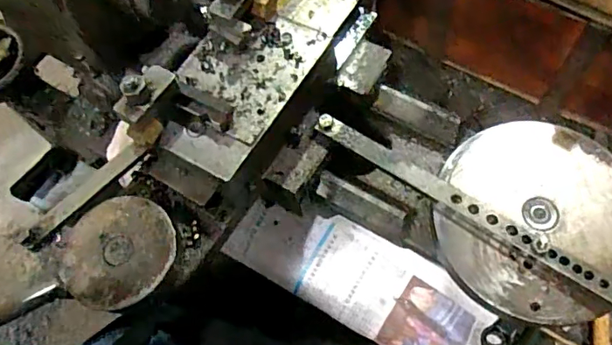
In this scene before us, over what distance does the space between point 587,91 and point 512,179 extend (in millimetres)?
201

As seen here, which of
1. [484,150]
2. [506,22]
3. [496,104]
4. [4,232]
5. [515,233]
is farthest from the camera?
[4,232]

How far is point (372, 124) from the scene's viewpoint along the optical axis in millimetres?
552

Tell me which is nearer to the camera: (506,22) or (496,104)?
(506,22)

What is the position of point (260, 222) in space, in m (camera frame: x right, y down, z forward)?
(-0.053, 0.060, 0.604)

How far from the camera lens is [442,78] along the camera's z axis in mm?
702

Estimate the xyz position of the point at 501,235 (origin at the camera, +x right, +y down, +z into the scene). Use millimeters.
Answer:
(173, 55, 438)

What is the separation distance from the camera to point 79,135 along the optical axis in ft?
2.354

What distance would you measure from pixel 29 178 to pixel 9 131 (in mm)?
1068

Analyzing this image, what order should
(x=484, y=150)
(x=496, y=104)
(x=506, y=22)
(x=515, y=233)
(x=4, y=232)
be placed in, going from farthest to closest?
1. (x=4, y=232)
2. (x=496, y=104)
3. (x=506, y=22)
4. (x=484, y=150)
5. (x=515, y=233)

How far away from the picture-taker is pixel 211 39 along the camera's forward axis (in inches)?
19.30

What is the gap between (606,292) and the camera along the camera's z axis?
40.7cm

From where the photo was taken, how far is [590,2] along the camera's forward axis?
486 millimetres

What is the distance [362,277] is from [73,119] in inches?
18.10

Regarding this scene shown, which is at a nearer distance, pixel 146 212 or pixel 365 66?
pixel 146 212

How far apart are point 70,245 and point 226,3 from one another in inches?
10.18

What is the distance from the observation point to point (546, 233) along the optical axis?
1.453 ft

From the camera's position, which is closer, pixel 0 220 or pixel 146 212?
pixel 146 212

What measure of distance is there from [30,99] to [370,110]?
0.508 metres

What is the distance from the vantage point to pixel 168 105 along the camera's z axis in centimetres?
45.5

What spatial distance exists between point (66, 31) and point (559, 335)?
0.601m

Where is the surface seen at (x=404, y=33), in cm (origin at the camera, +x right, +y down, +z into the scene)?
(13.2, -18.5, 67.2)

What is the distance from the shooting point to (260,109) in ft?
1.510
